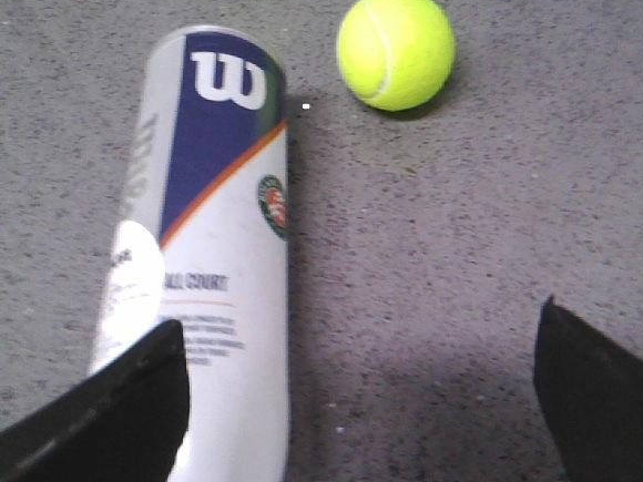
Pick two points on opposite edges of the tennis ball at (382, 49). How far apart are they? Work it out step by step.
True span ≈ 6.5 cm
Endpoints: (336, 49), (455, 49)
Apparent span = 455 - 336 = 119 px
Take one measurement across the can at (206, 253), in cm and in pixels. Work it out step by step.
True span ≈ 6.8 cm
Endpoints: (112, 253), (286, 253)
Apparent span = 286 - 112 = 174 px
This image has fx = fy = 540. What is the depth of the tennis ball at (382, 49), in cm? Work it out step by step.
Depth = focal length * true span / apparent span = 540 * 6.5 / 119 = 29.5 cm
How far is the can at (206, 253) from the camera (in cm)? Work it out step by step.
Depth = focal length * true span / apparent span = 540 * 6.8 / 174 = 21.1 cm
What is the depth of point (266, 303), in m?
0.209
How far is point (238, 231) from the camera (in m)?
0.215
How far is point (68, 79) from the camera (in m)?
0.350
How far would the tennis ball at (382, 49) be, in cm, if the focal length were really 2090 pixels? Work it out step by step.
Depth = focal length * true span / apparent span = 2090 * 6.5 / 119 = 114.2 cm
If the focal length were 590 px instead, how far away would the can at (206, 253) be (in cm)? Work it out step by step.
Depth = focal length * true span / apparent span = 590 * 6.8 / 174 = 23.1 cm
